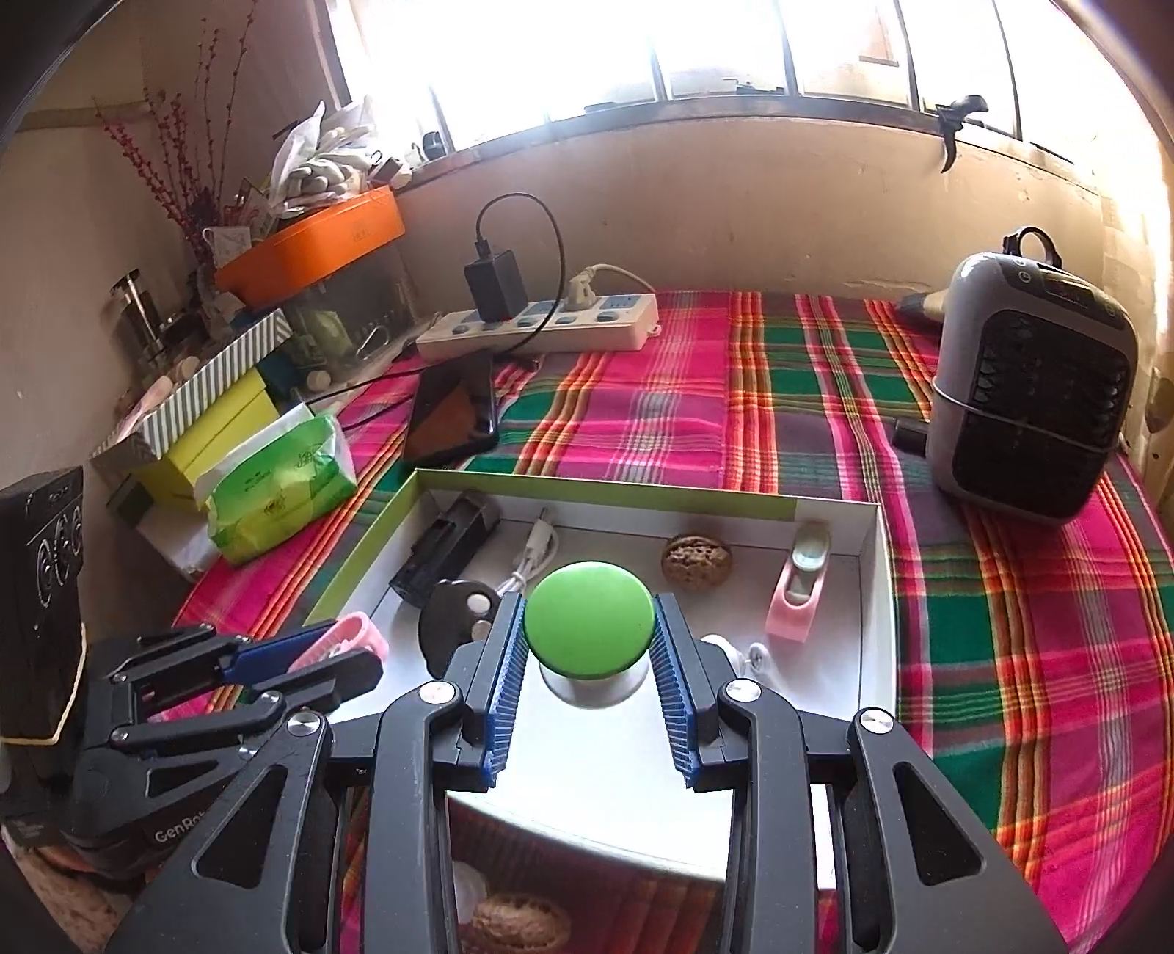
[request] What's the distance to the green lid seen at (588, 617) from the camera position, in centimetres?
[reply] 10.9 centimetres
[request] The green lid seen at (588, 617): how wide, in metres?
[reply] 0.032 metres
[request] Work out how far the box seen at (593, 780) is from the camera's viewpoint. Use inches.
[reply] 5.6 inches
